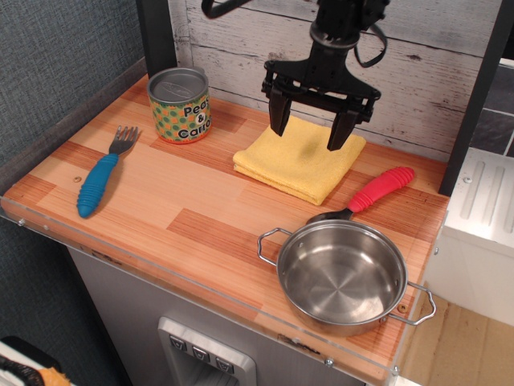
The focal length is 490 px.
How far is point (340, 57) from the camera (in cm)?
39.1
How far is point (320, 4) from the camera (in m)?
0.37
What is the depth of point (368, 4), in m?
0.35
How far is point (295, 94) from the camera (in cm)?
43.8
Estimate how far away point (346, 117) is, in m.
0.43
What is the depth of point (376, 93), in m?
0.42
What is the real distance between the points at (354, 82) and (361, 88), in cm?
0.9
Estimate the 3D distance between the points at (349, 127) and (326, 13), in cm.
10.4
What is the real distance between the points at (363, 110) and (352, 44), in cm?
6.8
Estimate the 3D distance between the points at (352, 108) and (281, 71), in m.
0.07
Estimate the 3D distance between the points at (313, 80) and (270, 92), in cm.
4.7
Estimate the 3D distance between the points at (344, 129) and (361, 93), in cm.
3.7
